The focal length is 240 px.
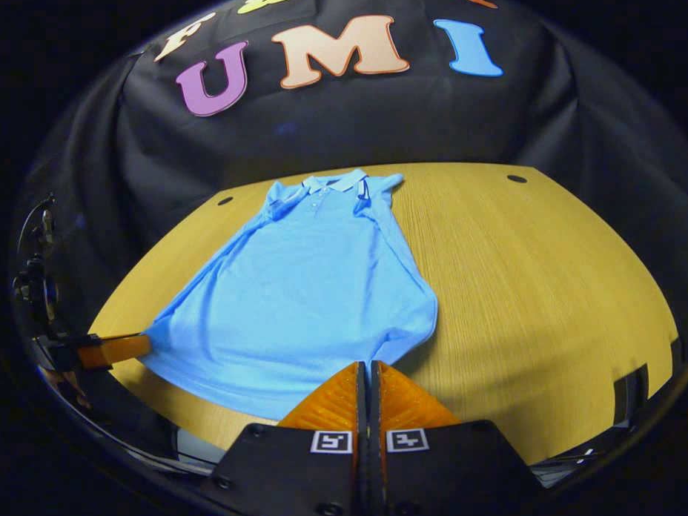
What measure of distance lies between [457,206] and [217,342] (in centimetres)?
45.5

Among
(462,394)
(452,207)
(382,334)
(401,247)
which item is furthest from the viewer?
(452,207)

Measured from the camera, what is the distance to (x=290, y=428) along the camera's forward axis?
0.216 ft

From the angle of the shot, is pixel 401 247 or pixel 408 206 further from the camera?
pixel 408 206

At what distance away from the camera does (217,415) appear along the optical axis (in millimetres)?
164

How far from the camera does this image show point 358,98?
0.509 meters

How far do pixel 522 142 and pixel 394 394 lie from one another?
2.767 feet

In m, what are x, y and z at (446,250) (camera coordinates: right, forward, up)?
(0.139, 0.301, 0.012)

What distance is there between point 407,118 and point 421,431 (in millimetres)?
714

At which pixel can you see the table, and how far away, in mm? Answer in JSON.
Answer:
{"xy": [544, 274], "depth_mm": 222}

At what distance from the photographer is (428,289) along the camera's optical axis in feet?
0.810

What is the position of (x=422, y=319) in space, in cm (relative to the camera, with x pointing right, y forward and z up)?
(7.7, 21.8, -7.0)

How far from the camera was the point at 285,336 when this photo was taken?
23.8 cm

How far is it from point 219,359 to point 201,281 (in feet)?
0.594

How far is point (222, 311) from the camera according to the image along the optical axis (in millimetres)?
283

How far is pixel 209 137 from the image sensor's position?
1.914 ft

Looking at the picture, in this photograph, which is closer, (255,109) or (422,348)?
(422,348)

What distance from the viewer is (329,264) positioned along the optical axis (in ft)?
1.064
